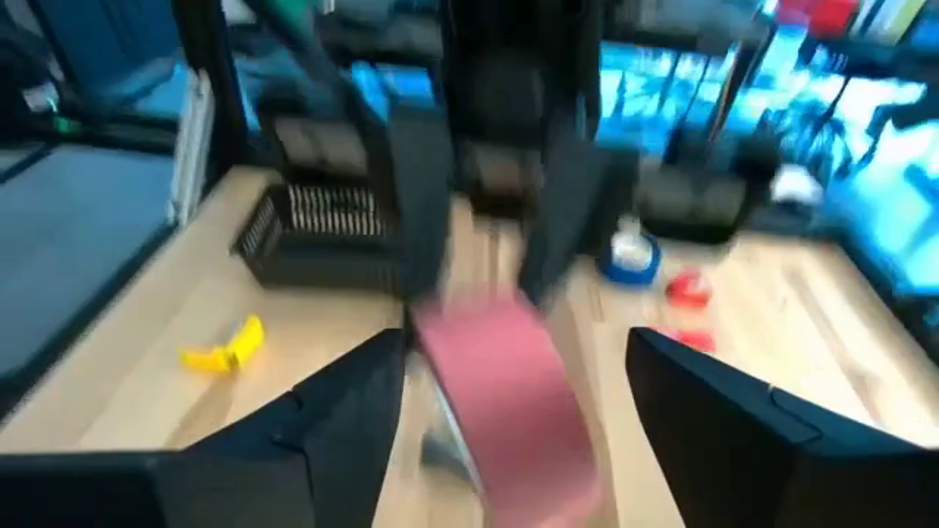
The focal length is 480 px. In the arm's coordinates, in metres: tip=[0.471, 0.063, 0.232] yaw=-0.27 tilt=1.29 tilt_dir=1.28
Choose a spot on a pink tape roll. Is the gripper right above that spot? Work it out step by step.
Pink tape roll: at (496, 365)
Going straight down, the gripper lands at: (525, 345)
Error right in the picture ≈ -0.006 m
Error up in the picture ≈ -0.008 m
Picture right, in the arm's axes = (cos(yaw), sin(yaw)) = (cos(-0.27), sin(-0.27)) = (0.964, -0.267)
Picture up, in the arm's axes = (-sin(yaw), cos(yaw)) = (0.267, 0.964)
Move = error right × picture right + error up × picture up = -0.006 × (0.964, -0.267) + (-0.008) × (0.267, 0.964) = (-0.008, -0.006) m
Target = tip + move = (0.471, 0.063) + (-0.008, -0.006) = (0.463, 0.057) m
Length of the move = √((-0.008)² + (-0.006)²) = 0.010 m
Lined up (within 0.02 m)? 0.010 < 0.02, so yes
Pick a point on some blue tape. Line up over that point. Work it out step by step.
Blue tape: at (631, 277)
Going straight down, the gripper lands at: (525, 345)
Error right in the picture ≈ 0.159 m
Error up in the picture ≈ 0.296 m
Picture right, in the arm's axes = (cos(yaw), sin(yaw)) = (cos(-0.27), sin(-0.27)) = (0.964, -0.267)
Picture up, in the arm's axes = (-sin(yaw), cos(yaw)) = (0.267, 0.964)
Move = error right × picture right + error up × picture up = 0.159 × (0.964, -0.267) + 0.296 × (0.267, 0.964) = (0.232, 0.243) m
Target = tip + move = (0.471, 0.063) + (0.232, 0.243) = (0.703, 0.306) m
Length of the move = √(0.232² + 0.243²) = 0.336 m
Already lined up (within 0.02 m)? 0.336 ≥ 0.02, so no
